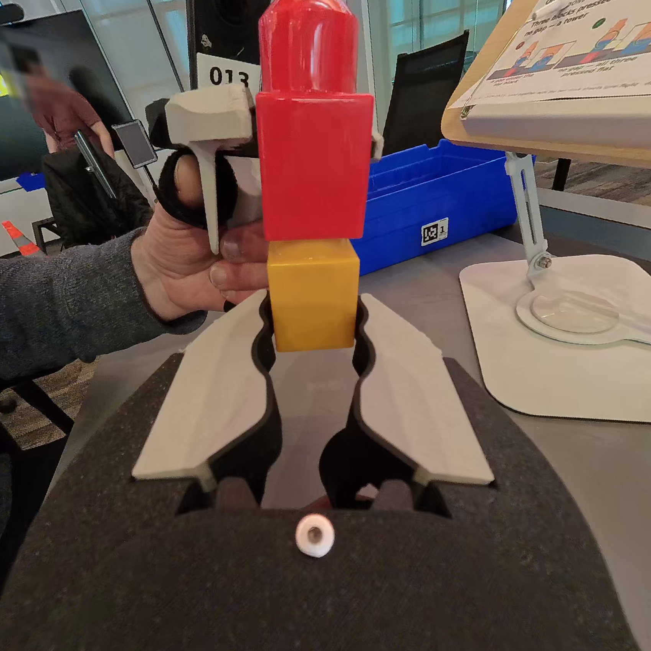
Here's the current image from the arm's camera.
Can you tell me whether the spot at <416, 417> or the spot at <567, 227> is closer to the camera? Answer in a sentence.
The spot at <416, 417> is closer.
What's the distance from my viewpoint to the spot at <362, 462>? Answer in a sentence.
I'd say 75 millimetres.
In this picture, how far from the camera is the spot at <537, 45>? Answer in a sentence.
It's roughly 246 millimetres from the lens.
How far back from the lens is the spot at <242, 375>? Tell me briefly.
About 83 millimetres from the camera.
Is the spot at <180, 7> nearer than 6200 millimetres to the camera or not? Reply YES or NO.
YES
I need to know: is the spot at <511, 454> over 30 millimetres from the camera? Reply YES or NO.
YES
Tell me how far it is between the spot at <416, 417> and the spot at <180, 7>. Tell me briefly.
About 5343 millimetres.
